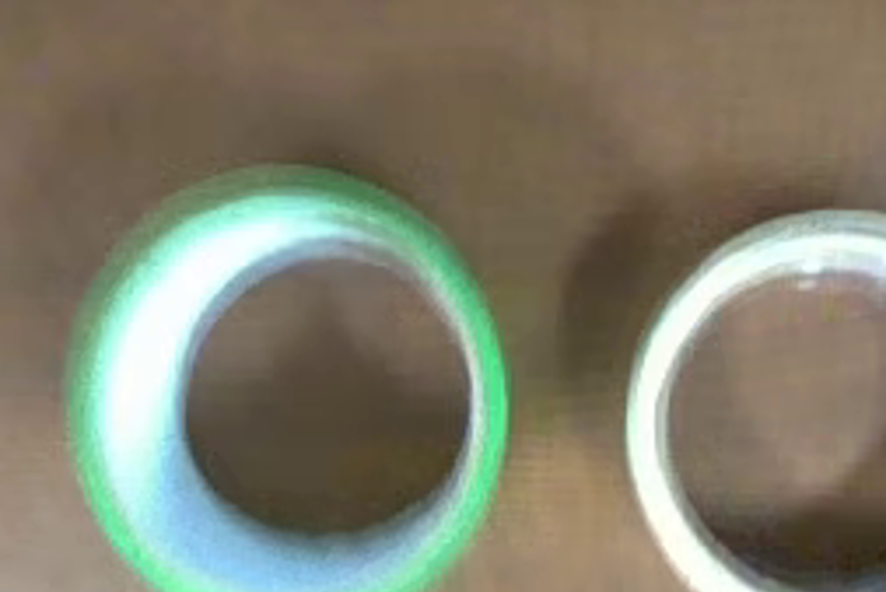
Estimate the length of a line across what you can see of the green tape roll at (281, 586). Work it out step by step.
Real size ~ 8.8 cm
Opposite edges: (71, 406), (506, 406)
Size in pixels = 506 - 71 = 435 px
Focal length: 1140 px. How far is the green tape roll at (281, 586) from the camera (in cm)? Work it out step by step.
Depth = focal length * real size / size in pixels = 1140 * 8.8 / 435 = 23.1 cm
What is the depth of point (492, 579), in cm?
27.1
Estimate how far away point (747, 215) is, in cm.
28.1
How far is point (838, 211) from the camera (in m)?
0.28
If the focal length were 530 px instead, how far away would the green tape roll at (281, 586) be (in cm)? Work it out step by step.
Depth = focal length * real size / size in pixels = 530 * 8.8 / 435 = 10.7 cm
